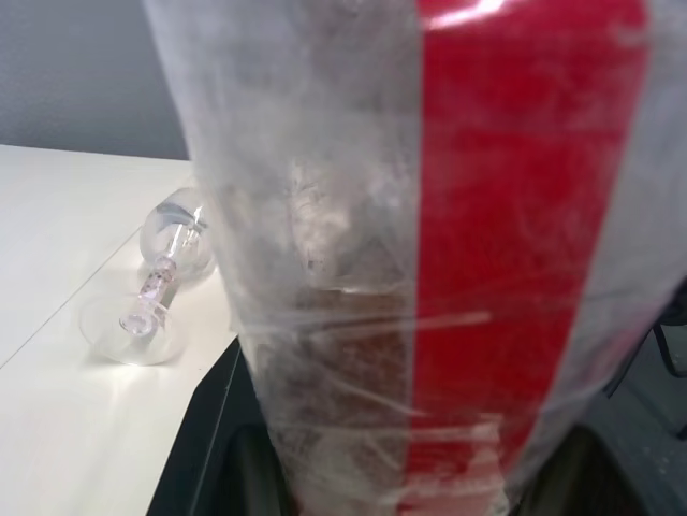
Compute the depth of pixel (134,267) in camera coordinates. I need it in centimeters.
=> 40.2 centimeters
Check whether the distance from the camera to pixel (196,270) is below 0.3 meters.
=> no
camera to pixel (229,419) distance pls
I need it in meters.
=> 0.062 meters
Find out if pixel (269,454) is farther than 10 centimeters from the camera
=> no
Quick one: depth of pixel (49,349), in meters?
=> 0.316 meters
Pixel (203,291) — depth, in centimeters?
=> 37.3 centimeters
